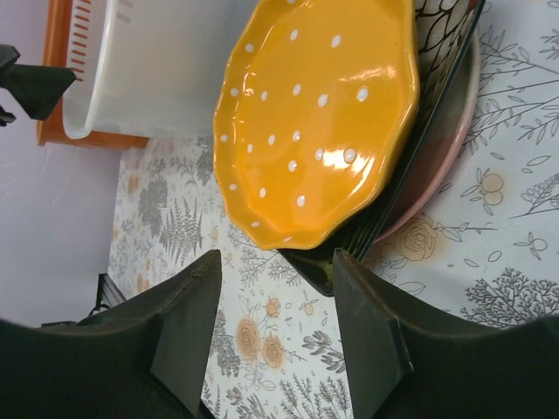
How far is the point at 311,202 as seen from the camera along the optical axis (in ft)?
0.745

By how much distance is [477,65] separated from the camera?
17.4 cm

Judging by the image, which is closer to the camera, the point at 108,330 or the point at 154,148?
the point at 108,330

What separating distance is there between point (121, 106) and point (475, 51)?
264 mm

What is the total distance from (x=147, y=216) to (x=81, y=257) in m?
0.338

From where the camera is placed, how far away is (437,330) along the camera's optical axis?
6.5 cm

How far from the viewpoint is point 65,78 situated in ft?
1.280

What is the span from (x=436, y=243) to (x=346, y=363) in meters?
0.110

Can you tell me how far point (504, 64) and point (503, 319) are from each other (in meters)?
0.129

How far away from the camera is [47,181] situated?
756 mm

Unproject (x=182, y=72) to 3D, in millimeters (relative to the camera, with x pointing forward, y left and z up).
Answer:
(307, 87, 127)

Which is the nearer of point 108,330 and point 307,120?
point 108,330

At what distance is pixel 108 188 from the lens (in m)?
0.832

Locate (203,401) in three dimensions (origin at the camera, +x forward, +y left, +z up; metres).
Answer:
(0.400, 0.090, -0.222)

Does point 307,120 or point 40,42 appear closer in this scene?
point 307,120

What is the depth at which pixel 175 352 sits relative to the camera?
8.3 centimetres

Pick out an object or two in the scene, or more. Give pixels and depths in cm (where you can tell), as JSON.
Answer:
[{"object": "black rectangular plate", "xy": [349, 253]}, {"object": "pink-cream round plate", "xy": [437, 167], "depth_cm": 18.6}]

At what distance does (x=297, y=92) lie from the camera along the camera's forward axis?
24.5 centimetres
